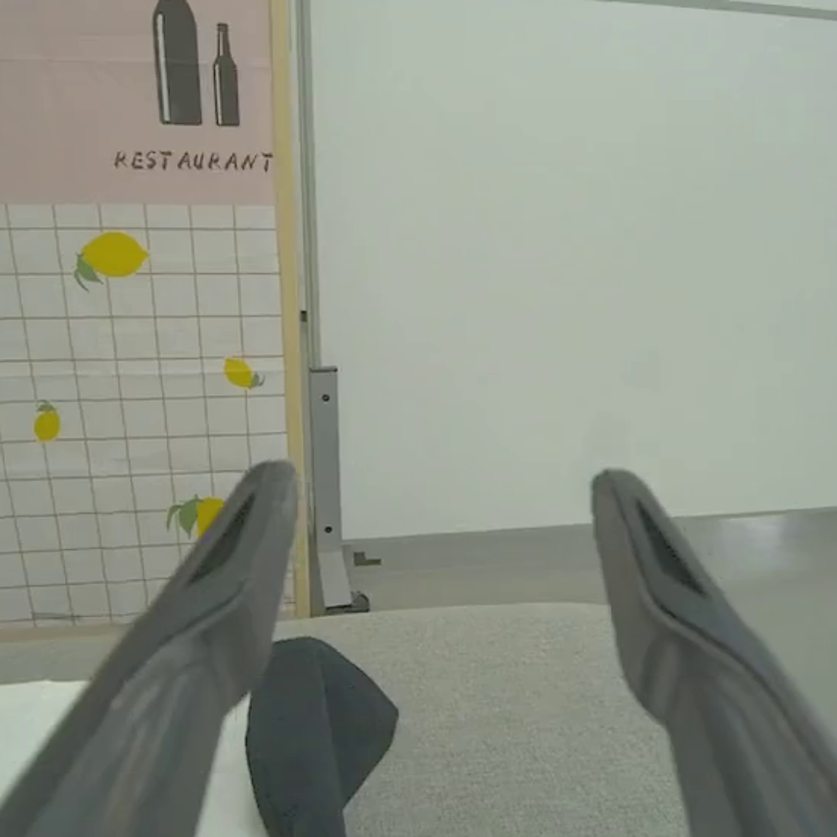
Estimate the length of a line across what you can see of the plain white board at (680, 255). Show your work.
Physical span ≈ 77.9 cm
Endpoints: (680, 9), (680, 513)
Span in the image = 513 - 9 = 504 px
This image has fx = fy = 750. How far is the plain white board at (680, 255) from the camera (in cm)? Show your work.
Depth = focal length * physical span / span in the image = 750 * 77.9 / 504 = 115.9 cm
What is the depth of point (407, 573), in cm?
128.1
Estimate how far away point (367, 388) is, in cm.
112.4
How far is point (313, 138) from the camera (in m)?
1.002
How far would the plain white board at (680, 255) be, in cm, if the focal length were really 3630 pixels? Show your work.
Depth = focal length * physical span / span in the image = 3630 * 77.9 / 504 = 561.1 cm
